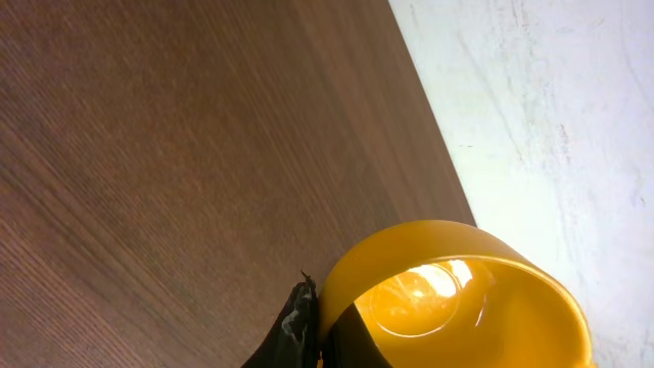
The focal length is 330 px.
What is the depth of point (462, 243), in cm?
8.1
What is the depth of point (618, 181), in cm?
36.9
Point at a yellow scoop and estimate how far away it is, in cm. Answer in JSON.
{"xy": [462, 307], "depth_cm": 10.4}
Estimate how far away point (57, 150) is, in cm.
20.7
